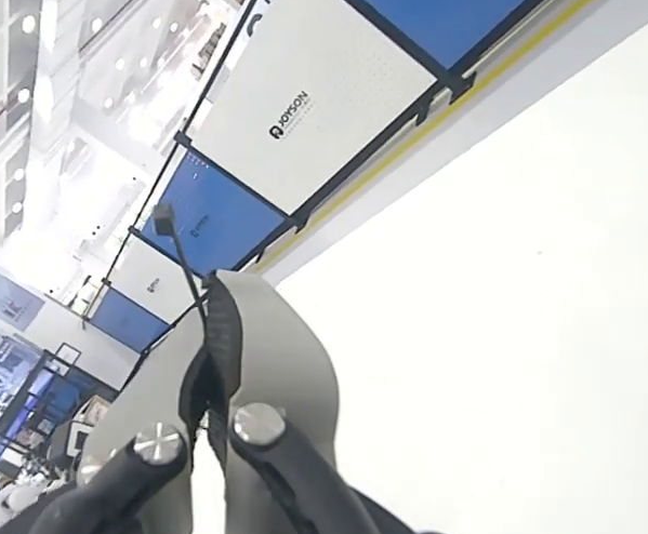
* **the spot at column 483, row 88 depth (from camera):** 230.9 cm.
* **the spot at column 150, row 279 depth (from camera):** 433.9 cm.
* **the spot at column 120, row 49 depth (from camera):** 652.3 cm.
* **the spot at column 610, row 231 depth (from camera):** 36.2 cm.
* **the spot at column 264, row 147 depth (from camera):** 311.6 cm.
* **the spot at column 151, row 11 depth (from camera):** 673.9 cm.
